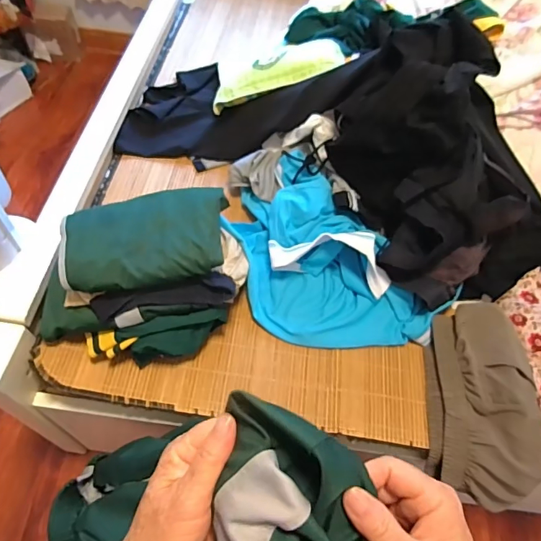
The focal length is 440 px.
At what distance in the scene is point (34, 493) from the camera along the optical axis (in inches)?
39.17

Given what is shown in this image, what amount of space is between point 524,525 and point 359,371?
66.7cm

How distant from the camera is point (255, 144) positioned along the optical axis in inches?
36.46

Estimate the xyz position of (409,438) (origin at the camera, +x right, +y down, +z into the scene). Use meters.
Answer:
(0.217, 0.263, 0.691)

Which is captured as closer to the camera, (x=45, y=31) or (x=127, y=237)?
(x=127, y=237)

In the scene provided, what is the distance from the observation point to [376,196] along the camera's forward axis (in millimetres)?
799

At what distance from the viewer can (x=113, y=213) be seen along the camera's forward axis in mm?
676

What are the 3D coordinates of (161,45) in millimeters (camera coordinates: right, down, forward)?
(-274, -566, 1115)

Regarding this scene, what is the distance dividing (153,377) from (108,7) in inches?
58.24

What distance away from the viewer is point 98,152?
0.866 m

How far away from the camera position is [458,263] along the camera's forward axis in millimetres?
748

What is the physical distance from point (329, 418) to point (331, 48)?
2.267ft

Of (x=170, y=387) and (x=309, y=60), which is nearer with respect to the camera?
(x=170, y=387)

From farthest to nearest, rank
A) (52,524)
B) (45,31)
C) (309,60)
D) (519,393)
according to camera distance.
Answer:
1. (45,31)
2. (309,60)
3. (519,393)
4. (52,524)

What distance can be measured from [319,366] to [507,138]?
22.54 inches

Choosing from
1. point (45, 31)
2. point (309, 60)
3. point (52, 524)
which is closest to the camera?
point (52, 524)

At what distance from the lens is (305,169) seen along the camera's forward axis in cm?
81.3

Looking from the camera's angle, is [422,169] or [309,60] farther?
[309,60]

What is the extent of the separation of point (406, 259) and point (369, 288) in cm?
8.0

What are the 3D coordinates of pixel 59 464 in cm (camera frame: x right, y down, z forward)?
(-48.2, 44.5, 101.2)

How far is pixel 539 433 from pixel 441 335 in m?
0.196

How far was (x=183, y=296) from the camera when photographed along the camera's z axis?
68.0 centimetres

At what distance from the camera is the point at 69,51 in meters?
1.680
